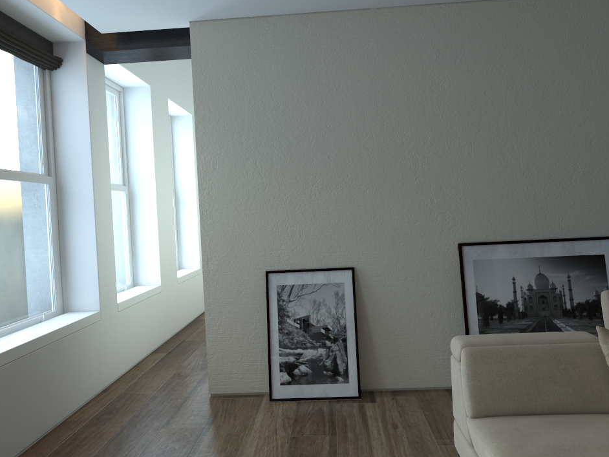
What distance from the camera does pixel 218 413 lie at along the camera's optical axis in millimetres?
4184

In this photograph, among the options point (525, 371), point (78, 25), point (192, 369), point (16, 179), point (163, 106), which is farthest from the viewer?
point (163, 106)

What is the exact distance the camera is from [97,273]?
16.1ft

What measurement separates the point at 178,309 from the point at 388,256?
12.3 feet

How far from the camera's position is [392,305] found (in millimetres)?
4516

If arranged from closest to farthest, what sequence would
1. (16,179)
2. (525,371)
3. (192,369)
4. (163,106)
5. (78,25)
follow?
(525,371)
(16,179)
(78,25)
(192,369)
(163,106)

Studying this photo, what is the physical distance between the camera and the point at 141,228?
263 inches

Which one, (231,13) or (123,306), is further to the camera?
(123,306)

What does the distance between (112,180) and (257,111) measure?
2.54m

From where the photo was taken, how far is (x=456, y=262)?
4487mm

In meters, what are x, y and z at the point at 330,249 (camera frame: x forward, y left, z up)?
(4.53, -0.20, -0.17)

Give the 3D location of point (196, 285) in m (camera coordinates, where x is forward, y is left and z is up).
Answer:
(8.41, 1.58, -0.84)

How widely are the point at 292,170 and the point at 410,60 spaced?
1.25 metres

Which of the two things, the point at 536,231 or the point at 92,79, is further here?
the point at 92,79

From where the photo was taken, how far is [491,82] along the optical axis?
14.5 ft

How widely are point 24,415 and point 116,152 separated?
3.49m

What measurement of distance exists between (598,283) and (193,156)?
5.99 meters

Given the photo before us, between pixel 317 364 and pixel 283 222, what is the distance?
1.13 metres

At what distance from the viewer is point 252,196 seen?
455cm

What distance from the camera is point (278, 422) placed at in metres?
3.95

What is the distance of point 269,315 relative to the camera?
4.49 m

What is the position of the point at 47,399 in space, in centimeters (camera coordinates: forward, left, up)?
(396, 178, -118)

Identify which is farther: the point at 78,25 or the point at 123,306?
the point at 123,306
